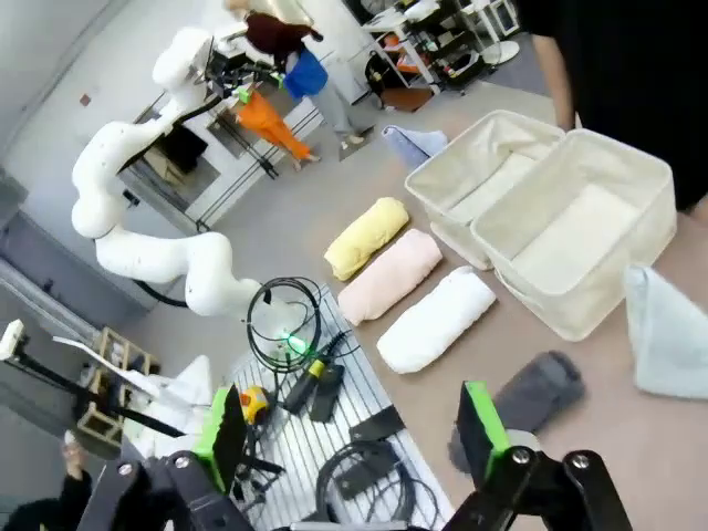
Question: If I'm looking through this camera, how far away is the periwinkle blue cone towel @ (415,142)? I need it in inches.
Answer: 36.6

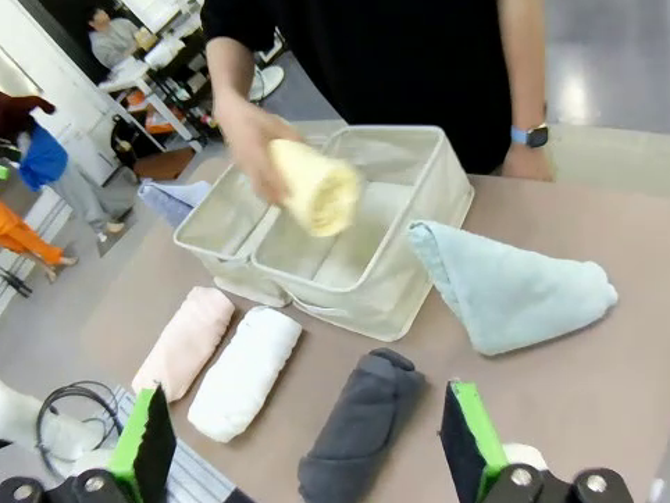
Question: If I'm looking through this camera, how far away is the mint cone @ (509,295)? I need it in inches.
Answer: 21.1

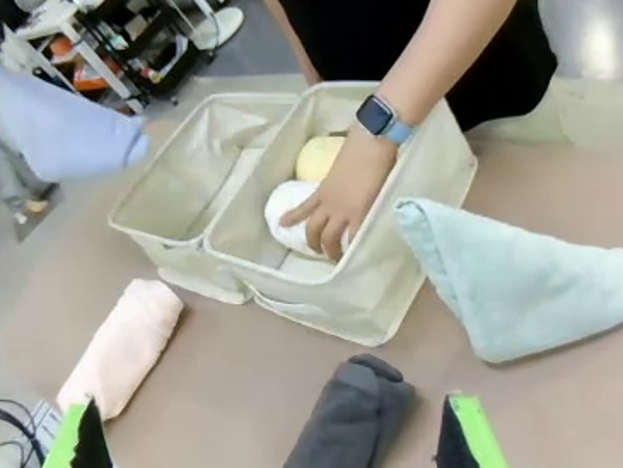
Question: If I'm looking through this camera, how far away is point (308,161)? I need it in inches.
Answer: 32.0

